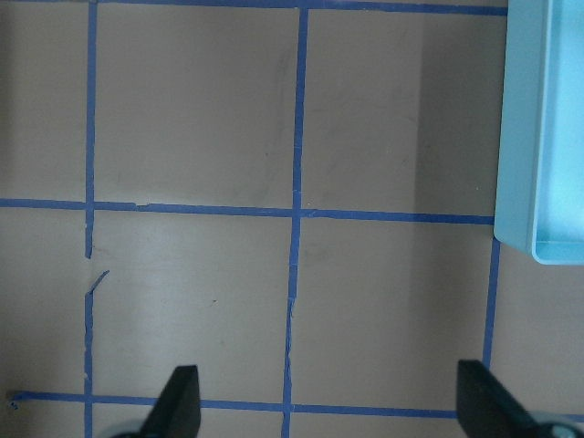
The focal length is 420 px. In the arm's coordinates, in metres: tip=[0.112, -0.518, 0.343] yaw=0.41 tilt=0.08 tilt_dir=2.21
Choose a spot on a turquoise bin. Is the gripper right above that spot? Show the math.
Turquoise bin: at (548, 47)
Where the gripper would land: (310, 262)
Error right in the picture ~ 0.222 m
Error up in the picture ~ 0.211 m
Picture right, in the arm's axes = (cos(yaw), sin(yaw)) = (cos(0.41), sin(0.41)) = (0.917, 0.399)
Picture up, in the arm's axes = (-sin(yaw), cos(yaw)) = (-0.399, 0.917)
Move = error right * picture right + error up * picture up = 0.222 * (0.917, 0.399) + 0.211 * (-0.399, 0.917) = (0.119, 0.282) m
Goal = tip + move = (0.112, -0.518) + (0.119, 0.282) = (0.231, -0.236) m
Length of the move = sqrt(0.119**2 + 0.282**2) = 0.306 m
Lined up (within 0.02 m)? 0.306 >= 0.02, so no
